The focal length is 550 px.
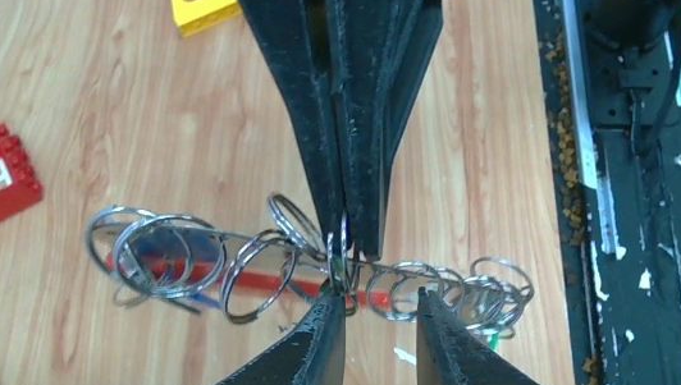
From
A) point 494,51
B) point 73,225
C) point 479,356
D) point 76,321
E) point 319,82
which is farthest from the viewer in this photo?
point 494,51

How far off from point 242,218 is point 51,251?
14.6cm

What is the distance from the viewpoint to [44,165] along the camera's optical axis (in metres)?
0.468

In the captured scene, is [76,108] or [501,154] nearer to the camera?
[501,154]

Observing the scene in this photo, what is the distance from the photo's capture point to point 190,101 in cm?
48.2

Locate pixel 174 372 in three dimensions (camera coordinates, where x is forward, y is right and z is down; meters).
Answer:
(0.389, -0.115, 0.127)

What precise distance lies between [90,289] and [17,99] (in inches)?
7.54

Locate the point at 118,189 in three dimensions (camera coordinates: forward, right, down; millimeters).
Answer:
(453, -174, -1)

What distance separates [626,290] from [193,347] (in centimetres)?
31.5

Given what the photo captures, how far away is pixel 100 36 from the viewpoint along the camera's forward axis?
20.43 inches

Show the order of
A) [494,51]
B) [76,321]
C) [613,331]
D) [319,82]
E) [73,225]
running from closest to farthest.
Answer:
[319,82]
[613,331]
[76,321]
[73,225]
[494,51]

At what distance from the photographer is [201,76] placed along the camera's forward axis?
19.38 inches

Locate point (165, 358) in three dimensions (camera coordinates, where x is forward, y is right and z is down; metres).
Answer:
(0.393, -0.123, 0.118)

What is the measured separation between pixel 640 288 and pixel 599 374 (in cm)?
7.1

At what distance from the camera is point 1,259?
17.17 inches

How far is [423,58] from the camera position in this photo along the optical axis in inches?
6.32

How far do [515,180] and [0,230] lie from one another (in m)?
0.402

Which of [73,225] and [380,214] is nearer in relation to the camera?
[380,214]

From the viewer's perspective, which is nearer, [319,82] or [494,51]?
[319,82]

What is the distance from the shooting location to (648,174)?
1.371 feet

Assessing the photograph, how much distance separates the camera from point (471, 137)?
447 millimetres

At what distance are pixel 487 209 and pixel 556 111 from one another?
0.120m

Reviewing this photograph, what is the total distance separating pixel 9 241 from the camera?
442 millimetres
